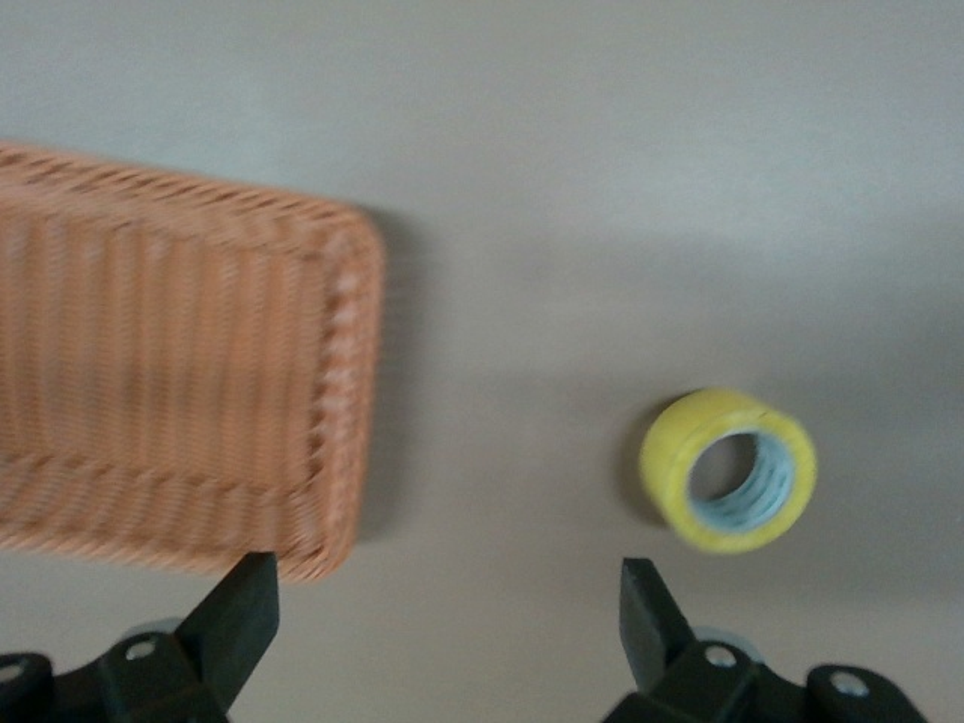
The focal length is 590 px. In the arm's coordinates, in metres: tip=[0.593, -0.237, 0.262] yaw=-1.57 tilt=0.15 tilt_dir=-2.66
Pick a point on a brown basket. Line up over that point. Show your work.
Brown basket: at (167, 407)
Spot straight below the gripper: (446, 376)
Gap right in the image: about -0.195 m
Gap up in the image: about -0.014 m
Image right, in the arm's axes = (cos(yaw), sin(yaw)) = (cos(-1.57), sin(-1.57)) = (0.001, -1.000)
Image up, in the arm's axes = (-sin(yaw), cos(yaw)) = (1.000, 0.001)
Move = gap right * image right + gap up * image up = -0.195 * (0.001, -1.000) + (-0.014) * (1.000, 0.001) = (-0.014, 0.195) m
New position = tip + move = (0.593, -0.237) + (-0.014, 0.195) = (0.579, -0.042) m
Distance to move = sqrt((-0.014)^2 + 0.195^2) = 0.196 m
Lined up to begin with (within 0.02 m)? 0.196 >= 0.02, so no
